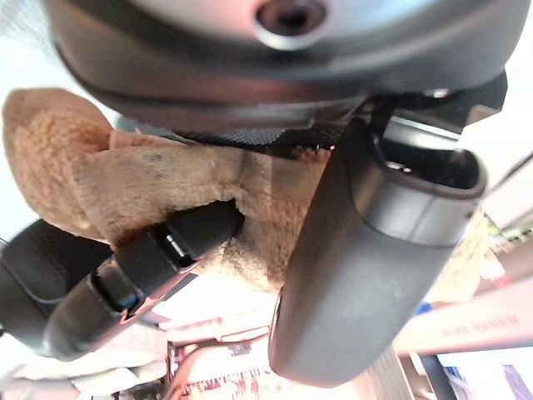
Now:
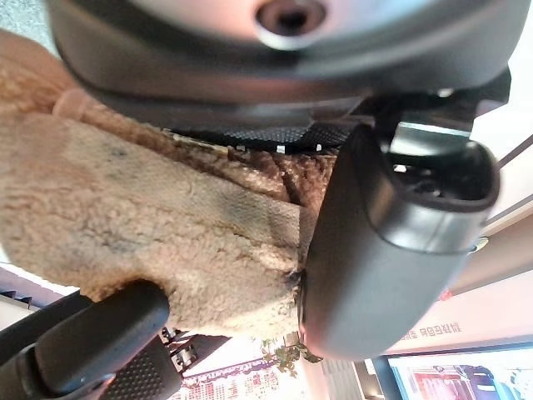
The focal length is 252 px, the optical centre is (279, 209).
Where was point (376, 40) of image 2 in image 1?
on the gripper
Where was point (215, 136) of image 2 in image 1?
on the gripper
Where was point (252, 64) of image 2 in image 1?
on the gripper
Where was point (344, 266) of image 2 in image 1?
on the gripper
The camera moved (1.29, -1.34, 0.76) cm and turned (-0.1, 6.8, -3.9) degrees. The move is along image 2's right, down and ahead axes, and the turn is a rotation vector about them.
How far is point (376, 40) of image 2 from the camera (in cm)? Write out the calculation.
Same point in image 1: it moves with the camera, so can't triangulate
Estimated depth ~ 4.6 cm
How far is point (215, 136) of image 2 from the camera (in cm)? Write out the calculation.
Same point in image 1: it moves with the camera, so can't triangulate
Estimated depth ~ 9.0 cm
